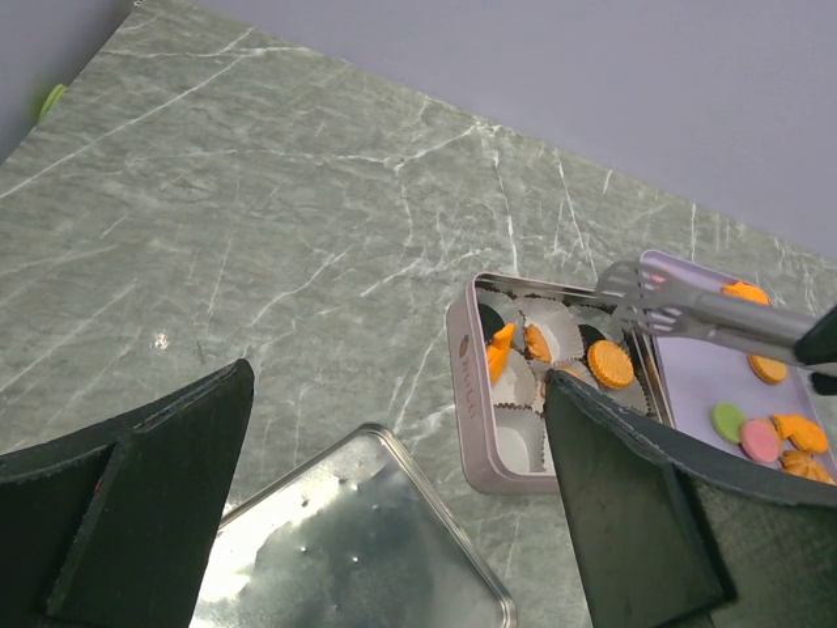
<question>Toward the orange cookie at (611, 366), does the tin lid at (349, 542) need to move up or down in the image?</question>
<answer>Up</answer>
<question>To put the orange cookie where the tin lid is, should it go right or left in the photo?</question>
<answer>Left</answer>
